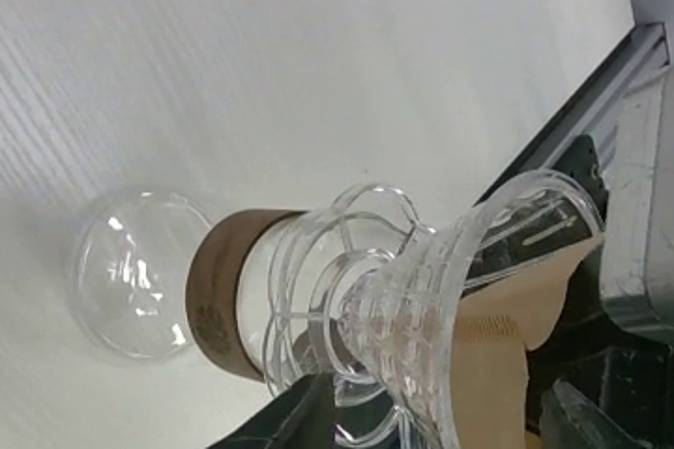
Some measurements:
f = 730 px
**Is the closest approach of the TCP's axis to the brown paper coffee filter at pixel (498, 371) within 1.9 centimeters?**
no

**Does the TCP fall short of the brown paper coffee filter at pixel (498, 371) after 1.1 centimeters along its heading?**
yes

